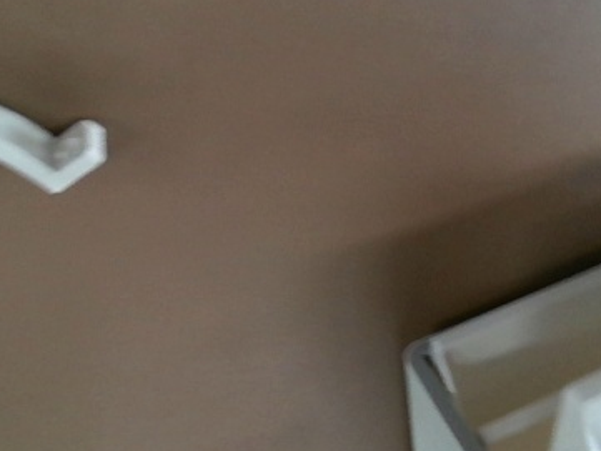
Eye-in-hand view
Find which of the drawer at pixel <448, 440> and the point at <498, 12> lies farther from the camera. the drawer at pixel <448, 440>
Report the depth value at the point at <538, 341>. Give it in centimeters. approx. 49.1 cm
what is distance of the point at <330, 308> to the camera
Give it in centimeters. approx. 40.9 cm
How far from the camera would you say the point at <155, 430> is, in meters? approx. 0.420 m
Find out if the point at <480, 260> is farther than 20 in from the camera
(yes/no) no
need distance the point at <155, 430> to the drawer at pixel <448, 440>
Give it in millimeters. approx. 193 mm
